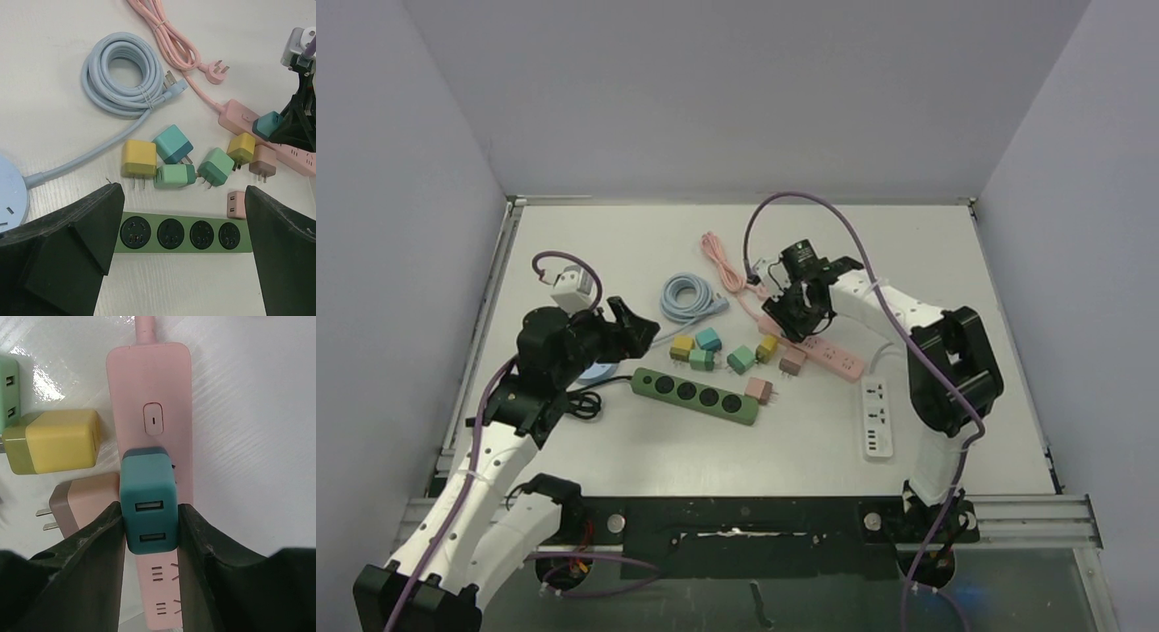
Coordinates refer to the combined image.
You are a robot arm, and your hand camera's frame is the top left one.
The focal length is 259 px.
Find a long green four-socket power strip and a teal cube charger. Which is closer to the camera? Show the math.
Long green four-socket power strip: pixel (178, 233), depth ≈ 32.2 cm
Teal cube charger: pixel (174, 143), depth ≈ 35.5 cm
Comparison: 32.2 < 35.5
Answer: long green four-socket power strip
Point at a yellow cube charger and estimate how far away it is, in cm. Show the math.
Position in the image: (139, 159)
Opposite edges: (138, 176), (140, 140)
Apparent span = √((140 − 138)² + (176 − 140)²) = 36 px
True span ≈ 4.7 cm
Depth = focal length × true span / apparent span = 259 × 4.7 / 36 = 33.8 cm
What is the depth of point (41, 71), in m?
0.318
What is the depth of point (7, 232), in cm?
7.9
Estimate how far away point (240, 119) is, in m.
0.429
